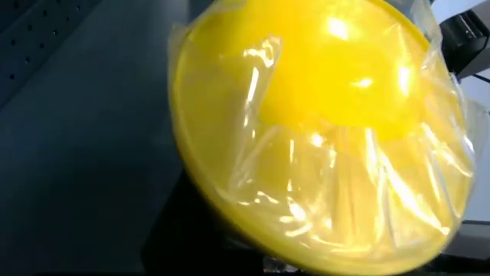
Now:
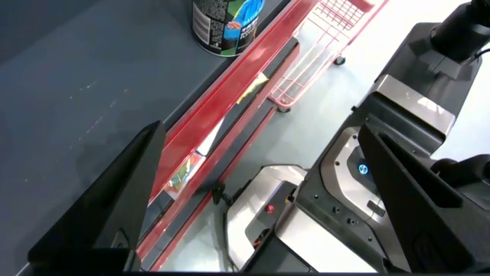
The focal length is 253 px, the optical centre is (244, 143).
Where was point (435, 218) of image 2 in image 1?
on the gripper
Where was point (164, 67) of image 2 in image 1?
out of view
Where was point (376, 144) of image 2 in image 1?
on the gripper
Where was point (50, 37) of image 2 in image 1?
out of view
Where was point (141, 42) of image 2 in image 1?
out of view
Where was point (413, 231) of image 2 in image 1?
on the gripper
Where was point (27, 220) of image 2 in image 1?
out of view
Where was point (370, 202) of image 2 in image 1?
out of view
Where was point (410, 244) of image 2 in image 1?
on the gripper
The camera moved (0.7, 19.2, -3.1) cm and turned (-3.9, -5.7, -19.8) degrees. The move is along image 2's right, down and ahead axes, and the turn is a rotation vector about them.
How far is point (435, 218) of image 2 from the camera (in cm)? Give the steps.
Same point in image 1: it moves with the camera, so can't triangulate
Depth by eye ~ 7.8 cm
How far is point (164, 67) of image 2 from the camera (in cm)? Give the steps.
Same point in image 1: out of view, so can't triangulate
Depth by eye ~ 23.7 cm
